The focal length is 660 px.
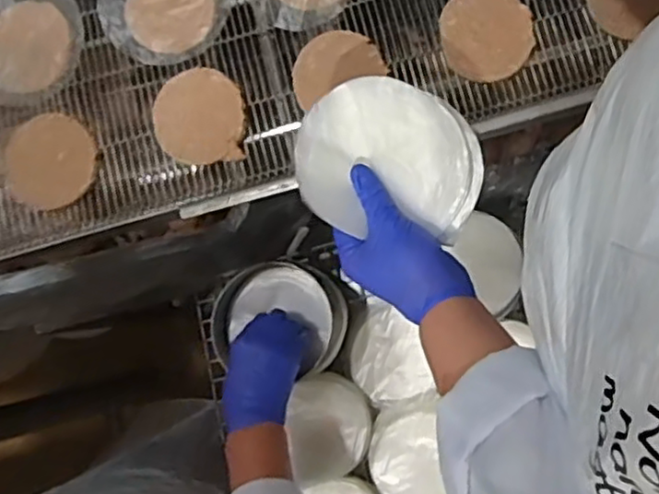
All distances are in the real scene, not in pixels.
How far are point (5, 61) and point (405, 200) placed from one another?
42.0 cm

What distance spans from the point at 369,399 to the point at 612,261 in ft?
2.278

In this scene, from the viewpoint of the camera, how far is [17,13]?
672mm

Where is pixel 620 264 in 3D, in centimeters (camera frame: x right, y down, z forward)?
(9.7, 0.6, 20.8)

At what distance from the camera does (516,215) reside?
2.863 feet

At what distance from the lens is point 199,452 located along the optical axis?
1.042m

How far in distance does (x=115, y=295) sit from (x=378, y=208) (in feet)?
1.957

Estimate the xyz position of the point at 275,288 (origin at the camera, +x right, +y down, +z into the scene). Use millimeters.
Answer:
(-59, 47, 856)

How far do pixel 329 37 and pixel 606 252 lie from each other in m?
0.424

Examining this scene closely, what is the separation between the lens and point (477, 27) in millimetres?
555

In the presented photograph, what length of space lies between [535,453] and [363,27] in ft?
1.275

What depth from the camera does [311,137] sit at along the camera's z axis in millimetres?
514

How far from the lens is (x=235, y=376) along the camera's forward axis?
780 mm

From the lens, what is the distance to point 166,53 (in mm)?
628

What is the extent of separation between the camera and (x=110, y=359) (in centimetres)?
164.1

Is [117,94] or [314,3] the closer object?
[314,3]

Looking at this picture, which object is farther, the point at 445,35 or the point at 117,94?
the point at 117,94

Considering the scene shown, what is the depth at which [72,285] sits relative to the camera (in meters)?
0.891

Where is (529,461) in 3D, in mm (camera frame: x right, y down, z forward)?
(115, 120, 379)

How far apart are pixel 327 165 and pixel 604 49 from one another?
0.860ft
